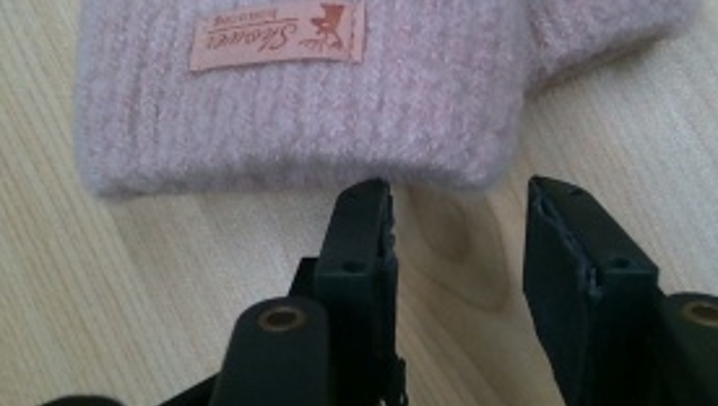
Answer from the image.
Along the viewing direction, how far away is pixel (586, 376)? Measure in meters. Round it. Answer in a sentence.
In camera coordinates, pixel (586, 376) has a depth of 0.07 m.
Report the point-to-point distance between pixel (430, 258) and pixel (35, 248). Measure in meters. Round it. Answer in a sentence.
In the real scene, pixel (430, 258) and pixel (35, 248) are separated by 0.09 m, point to point.
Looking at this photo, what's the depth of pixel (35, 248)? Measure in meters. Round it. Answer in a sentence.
The z-distance from the camera to pixel (35, 248) is 0.14 m.
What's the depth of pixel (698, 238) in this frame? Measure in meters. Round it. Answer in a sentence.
The range from the camera to pixel (698, 238) is 0.11 m.
